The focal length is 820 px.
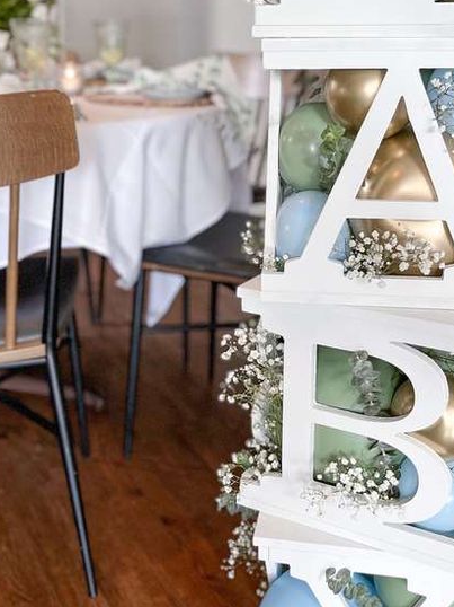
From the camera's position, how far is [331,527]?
1088mm

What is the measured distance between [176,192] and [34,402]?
0.78 meters

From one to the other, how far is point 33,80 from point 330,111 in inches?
44.8

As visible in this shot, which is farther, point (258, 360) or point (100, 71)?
point (100, 71)

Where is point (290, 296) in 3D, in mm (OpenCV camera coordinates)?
(77, -10, 1008)

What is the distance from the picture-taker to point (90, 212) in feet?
5.18

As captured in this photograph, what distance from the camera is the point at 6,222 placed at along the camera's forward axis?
152 centimetres

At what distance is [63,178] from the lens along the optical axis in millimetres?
1297

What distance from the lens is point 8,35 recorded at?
6.94 feet

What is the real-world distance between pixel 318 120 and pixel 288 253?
169mm

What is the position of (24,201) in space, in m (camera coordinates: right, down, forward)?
(-0.37, -0.19, 1.48)

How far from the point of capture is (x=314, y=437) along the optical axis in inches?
42.6

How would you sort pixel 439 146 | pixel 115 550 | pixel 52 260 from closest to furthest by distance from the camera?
pixel 439 146 → pixel 52 260 → pixel 115 550

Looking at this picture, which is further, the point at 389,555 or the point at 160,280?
the point at 160,280

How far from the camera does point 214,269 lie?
5.66 feet

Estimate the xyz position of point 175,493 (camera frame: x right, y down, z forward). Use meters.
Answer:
(-0.11, 0.39, 1.75)

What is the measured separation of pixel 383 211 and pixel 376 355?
178mm

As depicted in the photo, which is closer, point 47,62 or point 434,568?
point 434,568

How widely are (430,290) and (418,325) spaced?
4cm

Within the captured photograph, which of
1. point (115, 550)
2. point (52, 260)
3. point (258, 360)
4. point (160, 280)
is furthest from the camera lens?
point (160, 280)

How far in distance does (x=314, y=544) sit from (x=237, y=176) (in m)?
1.20

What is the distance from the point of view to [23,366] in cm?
140

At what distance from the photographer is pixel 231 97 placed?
192cm
